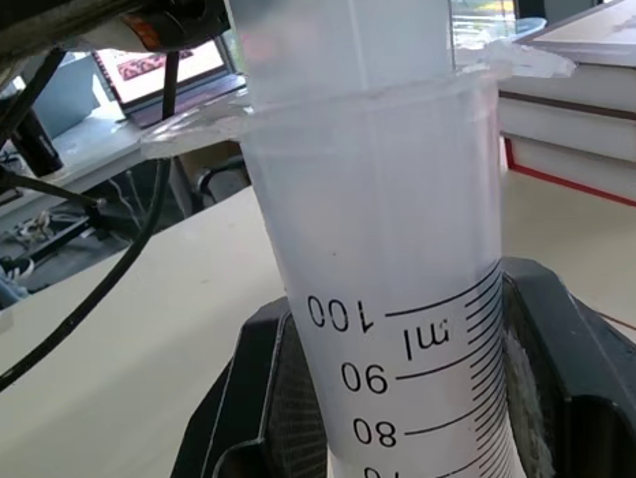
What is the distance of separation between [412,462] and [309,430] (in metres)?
0.017

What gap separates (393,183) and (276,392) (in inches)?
1.14

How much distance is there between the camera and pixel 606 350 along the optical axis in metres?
0.063

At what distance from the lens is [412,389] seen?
0.072 metres

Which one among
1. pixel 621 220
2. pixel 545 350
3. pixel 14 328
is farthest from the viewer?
pixel 14 328

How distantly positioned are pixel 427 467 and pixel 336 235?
0.126 feet

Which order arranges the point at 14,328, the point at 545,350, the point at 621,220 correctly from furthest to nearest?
the point at 14,328 → the point at 621,220 → the point at 545,350

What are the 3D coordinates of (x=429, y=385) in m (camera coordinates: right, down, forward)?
(0.015, 0.020, 0.072)

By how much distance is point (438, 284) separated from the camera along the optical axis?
0.068 m

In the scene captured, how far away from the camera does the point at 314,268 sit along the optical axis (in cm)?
7.0

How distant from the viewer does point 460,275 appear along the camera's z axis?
0.069 m

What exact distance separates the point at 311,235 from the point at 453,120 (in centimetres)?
2.2

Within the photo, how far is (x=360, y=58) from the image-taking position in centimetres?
6.4

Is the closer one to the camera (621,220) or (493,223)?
(493,223)

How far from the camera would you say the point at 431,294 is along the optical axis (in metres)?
0.068

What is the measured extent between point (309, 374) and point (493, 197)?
0.037 metres

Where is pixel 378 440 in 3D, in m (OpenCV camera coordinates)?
(0.009, 0.029, 0.076)

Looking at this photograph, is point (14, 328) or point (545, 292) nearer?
point (545, 292)

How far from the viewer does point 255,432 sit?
0.196 feet

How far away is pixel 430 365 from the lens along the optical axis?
2.78 inches

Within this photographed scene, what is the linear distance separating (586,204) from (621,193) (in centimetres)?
2.7

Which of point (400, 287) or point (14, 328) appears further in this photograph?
point (14, 328)

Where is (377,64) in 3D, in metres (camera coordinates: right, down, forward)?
(0.007, -0.020, 0.064)
